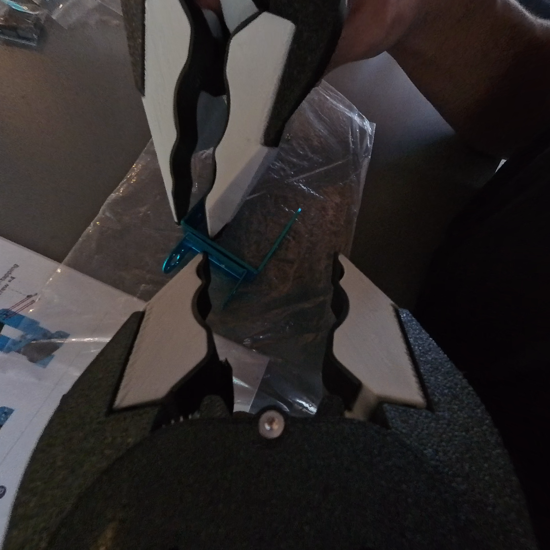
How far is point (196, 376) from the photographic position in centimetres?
6.6

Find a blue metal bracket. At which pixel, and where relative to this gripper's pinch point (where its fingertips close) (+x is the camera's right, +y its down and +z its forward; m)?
(226, 261), offset (-0.030, 0.006, -0.008)

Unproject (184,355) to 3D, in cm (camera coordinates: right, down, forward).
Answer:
(-2.8, 2.5, 7.1)

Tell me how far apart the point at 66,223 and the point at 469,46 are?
0.315 meters

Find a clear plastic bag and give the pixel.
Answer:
[312,208]

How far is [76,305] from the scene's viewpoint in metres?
0.133

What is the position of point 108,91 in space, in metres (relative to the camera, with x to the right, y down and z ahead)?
(-0.127, -0.140, 0.176)

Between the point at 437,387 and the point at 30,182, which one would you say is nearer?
the point at 437,387

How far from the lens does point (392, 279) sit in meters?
0.194

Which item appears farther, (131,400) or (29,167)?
(29,167)

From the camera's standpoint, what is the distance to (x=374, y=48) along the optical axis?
0.475 feet

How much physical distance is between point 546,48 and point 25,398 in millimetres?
412

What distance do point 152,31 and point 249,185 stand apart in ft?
0.243

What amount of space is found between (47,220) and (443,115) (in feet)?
1.148

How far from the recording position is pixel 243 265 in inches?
5.54

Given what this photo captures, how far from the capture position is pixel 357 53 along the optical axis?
0.140 m

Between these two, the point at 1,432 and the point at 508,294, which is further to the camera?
the point at 508,294

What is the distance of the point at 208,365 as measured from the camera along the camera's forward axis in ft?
0.228

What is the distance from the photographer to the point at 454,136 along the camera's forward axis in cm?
26.8
